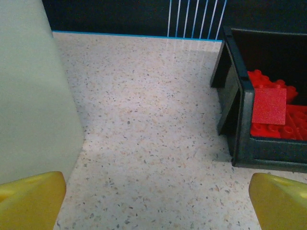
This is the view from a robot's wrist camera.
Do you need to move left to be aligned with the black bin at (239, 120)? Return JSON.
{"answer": false}
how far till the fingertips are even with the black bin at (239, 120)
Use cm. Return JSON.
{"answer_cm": 7.4}
